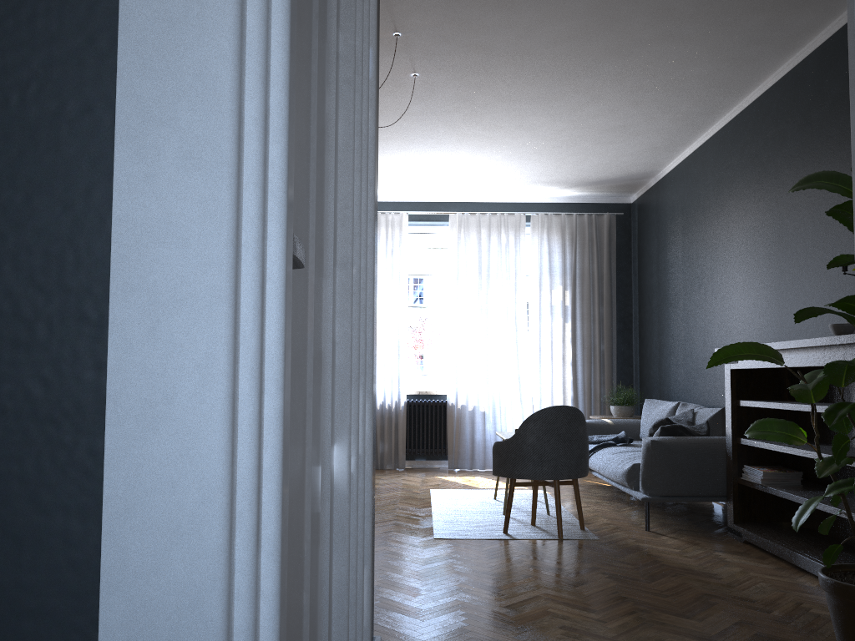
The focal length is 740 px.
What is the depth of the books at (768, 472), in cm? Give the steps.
Edge pixels: (742, 471), (801, 473)
Actual size: about 34.8 cm
Apparent size = sqrt((801 - 742)^2 + (473 - 471)^2) = 59 px
Distance from the camera = focal length * actual size / apparent size = 740 * 34.8 / 59 = 436.5 cm
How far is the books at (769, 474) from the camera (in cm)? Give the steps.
Edge pixels: (742, 473), (801, 477)
Actual size: about 34.8 cm
Apparent size = sqrt((801 - 742)^2 + (477 - 473)^2) = 59 px
Distance from the camera = focal length * actual size / apparent size = 740 * 34.8 / 59 = 436.5 cm
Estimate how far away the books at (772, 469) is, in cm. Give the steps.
Edge pixels: (742, 469), (795, 470)
Actual size: about 30.8 cm
Apparent size = sqrt((795 - 742)^2 + (470 - 469)^2) = 53 px
Distance from the camera = focal length * actual size / apparent size = 740 * 30.8 / 53 = 430.0 cm
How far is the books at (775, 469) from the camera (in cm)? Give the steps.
Edge pixels: (743, 470), (801, 471)
Actual size: about 34.1 cm
Apparent size = sqrt((801 - 743)^2 + (471 - 470)^2) = 58 px
Distance from the camera = focal length * actual size / apparent size = 740 * 34.1 / 58 = 435.1 cm
